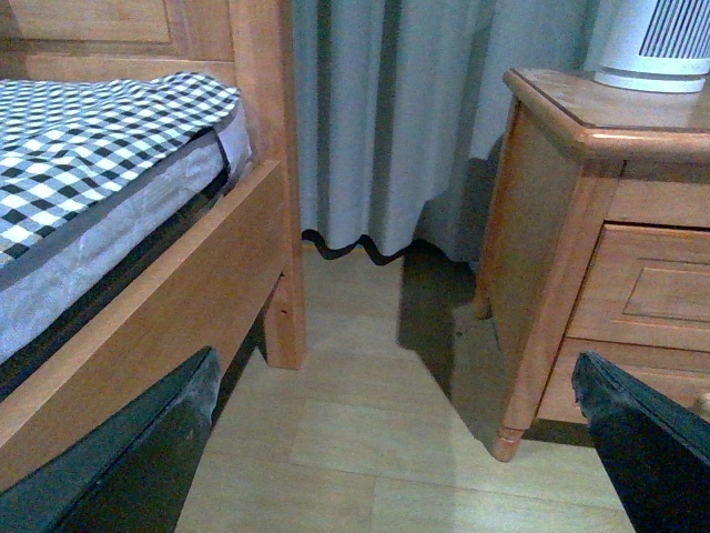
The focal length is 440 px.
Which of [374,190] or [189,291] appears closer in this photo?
[189,291]

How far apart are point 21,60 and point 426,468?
795 mm

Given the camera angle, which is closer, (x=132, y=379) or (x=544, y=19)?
(x=132, y=379)

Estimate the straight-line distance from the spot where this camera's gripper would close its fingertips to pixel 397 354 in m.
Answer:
0.767

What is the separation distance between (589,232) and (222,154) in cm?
38.2

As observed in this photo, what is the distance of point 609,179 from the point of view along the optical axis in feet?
1.342

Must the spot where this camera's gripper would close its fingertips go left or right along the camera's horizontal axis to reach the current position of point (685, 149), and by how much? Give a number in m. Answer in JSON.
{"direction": "right", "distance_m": 0.279}

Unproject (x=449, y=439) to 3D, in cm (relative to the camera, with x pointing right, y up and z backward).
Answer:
(14.8, -25.9, -68.7)

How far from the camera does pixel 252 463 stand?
65.0 cm

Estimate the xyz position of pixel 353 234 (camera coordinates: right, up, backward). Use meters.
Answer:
(-0.003, 0.095, -1.116)

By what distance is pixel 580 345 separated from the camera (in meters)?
0.512

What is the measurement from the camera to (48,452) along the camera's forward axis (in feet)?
0.757

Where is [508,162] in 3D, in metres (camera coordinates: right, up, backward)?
(0.250, 0.178, -0.715)

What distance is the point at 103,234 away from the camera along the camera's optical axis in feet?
0.977

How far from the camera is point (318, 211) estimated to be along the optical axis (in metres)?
1.095

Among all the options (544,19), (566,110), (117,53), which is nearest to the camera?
(566,110)

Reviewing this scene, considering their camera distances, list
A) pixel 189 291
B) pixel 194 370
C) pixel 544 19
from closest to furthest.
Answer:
pixel 194 370 → pixel 189 291 → pixel 544 19

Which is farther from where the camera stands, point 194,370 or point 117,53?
point 117,53

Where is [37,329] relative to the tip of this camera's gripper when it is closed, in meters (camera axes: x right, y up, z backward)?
(-0.190, -0.011, -0.149)

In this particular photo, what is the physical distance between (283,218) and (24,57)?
404 millimetres

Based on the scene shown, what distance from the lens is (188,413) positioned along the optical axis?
0.280ft

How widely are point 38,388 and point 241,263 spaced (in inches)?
10.01

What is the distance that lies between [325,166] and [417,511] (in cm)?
71.5

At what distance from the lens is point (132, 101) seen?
0.416m

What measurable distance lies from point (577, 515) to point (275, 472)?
41.7 centimetres

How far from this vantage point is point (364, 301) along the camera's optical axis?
1006mm

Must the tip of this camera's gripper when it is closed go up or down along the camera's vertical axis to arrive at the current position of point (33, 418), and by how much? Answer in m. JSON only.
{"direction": "down", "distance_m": 0.052}
